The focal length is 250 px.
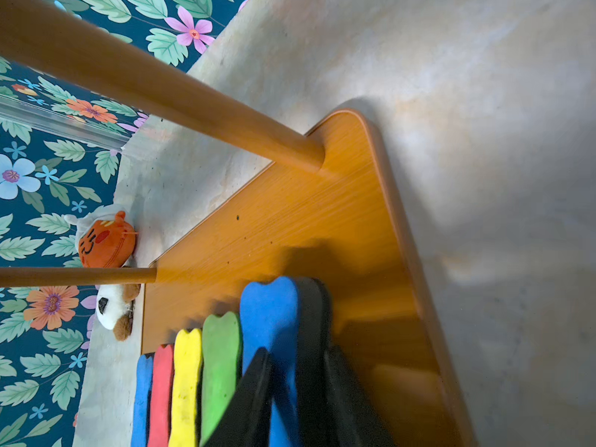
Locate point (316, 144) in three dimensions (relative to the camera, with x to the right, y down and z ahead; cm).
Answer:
(0.9, -3.5, 11.7)

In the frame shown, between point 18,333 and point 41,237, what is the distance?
0.651 ft

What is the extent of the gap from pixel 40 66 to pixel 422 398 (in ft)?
0.440

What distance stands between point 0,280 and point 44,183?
54.1cm

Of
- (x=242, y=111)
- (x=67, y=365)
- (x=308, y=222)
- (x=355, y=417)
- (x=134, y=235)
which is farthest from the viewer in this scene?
(x=67, y=365)

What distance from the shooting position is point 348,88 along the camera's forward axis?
0.412 ft

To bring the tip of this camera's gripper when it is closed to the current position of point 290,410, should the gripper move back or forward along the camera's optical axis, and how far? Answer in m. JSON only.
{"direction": "back", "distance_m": 0.017}

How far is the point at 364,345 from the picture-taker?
0.306ft

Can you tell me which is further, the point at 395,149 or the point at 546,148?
the point at 395,149

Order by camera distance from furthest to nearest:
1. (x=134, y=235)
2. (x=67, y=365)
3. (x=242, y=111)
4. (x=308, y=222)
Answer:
(x=67, y=365)
(x=134, y=235)
(x=308, y=222)
(x=242, y=111)

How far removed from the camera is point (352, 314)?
9.8 cm

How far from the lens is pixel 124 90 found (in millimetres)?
68

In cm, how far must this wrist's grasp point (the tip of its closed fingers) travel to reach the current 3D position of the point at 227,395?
3.5

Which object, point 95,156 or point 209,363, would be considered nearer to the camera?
point 209,363

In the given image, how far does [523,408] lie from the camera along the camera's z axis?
0.230 feet

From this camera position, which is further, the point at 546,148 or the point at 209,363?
the point at 209,363

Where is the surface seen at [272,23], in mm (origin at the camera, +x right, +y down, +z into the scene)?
(-19, -140, 183)

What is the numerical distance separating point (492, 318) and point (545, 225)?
0.029 metres

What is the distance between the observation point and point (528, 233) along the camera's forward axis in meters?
0.074

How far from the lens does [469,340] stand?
0.262 ft

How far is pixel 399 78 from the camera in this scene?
107mm

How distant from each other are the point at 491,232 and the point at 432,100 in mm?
50

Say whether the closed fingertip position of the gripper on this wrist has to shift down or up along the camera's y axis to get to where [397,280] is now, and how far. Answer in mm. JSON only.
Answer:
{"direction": "up", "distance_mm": 30}

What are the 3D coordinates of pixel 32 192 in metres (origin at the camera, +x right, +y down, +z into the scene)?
(-0.610, -0.068, 0.555)

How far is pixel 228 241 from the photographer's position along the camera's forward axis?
0.169 m

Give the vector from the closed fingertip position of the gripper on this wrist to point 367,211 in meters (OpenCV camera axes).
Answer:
(0.029, -0.053, 0.002)

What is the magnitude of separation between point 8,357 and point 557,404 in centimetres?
85.9
